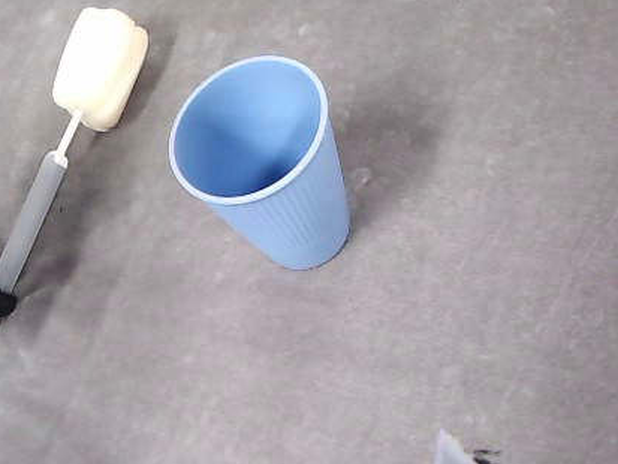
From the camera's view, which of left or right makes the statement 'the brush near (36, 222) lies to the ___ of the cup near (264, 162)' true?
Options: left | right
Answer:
left
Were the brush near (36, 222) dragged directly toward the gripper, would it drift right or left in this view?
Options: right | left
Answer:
right
